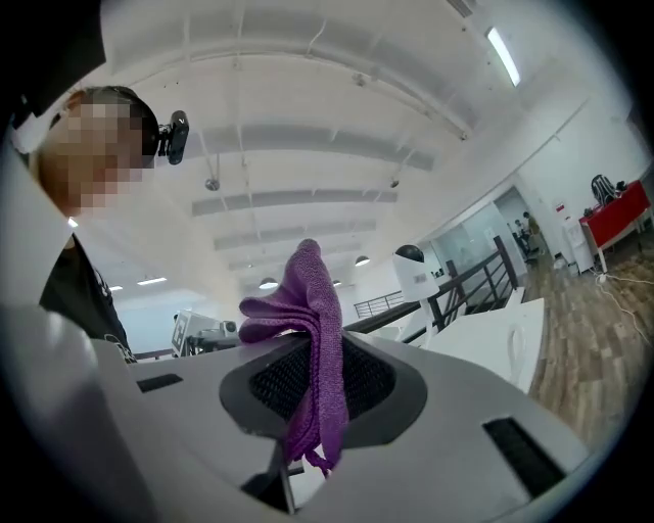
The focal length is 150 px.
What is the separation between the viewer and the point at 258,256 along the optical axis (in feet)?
17.92

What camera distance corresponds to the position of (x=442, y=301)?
129.04 inches

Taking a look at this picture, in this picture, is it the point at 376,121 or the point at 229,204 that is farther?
the point at 229,204

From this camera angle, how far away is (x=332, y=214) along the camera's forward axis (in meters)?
4.79

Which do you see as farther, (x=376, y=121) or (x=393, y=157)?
(x=393, y=157)

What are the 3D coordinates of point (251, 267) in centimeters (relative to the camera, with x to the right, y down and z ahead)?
(-286.3, 30.7, 559.4)

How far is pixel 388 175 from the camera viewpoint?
3.72 metres

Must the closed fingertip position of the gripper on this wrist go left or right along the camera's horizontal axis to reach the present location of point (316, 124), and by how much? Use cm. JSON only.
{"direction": "left", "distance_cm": 15.9}

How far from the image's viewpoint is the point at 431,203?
3987 mm

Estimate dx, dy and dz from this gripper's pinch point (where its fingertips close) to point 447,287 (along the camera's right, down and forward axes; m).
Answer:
(1.079, 0.200, 1.051)

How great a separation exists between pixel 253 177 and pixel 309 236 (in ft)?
9.26

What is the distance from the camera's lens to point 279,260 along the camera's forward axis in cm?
616.1

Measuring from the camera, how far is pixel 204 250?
369.0 centimetres

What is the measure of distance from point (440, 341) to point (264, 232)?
4938 mm

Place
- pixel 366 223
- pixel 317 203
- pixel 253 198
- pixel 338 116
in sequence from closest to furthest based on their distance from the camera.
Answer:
pixel 338 116 → pixel 253 198 → pixel 317 203 → pixel 366 223

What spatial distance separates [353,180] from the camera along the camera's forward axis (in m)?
3.67

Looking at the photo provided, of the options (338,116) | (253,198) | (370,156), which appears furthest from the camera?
(253,198)

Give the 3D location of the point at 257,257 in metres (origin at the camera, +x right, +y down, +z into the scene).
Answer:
(-2.601, -0.046, 5.501)

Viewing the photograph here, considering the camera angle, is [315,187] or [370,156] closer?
[370,156]

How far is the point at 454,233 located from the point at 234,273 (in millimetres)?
8665

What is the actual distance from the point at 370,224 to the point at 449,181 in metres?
3.25

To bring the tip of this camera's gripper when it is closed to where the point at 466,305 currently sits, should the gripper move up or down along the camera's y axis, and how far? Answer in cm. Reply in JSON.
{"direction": "down", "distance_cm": 117.6}

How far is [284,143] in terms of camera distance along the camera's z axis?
220.8cm

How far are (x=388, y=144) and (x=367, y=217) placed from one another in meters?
2.97

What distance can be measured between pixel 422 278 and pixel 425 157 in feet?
15.15

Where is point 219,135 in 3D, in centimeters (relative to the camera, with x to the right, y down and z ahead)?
(-163.3, -189.0, 168.5)

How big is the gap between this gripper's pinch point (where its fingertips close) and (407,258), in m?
0.28
